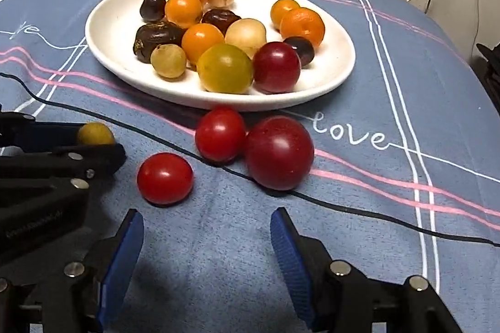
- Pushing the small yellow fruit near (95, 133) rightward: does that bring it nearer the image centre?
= yes
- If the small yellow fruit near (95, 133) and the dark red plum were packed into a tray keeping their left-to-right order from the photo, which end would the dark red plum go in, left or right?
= right
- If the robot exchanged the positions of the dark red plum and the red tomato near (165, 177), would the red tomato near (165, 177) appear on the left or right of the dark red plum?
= right
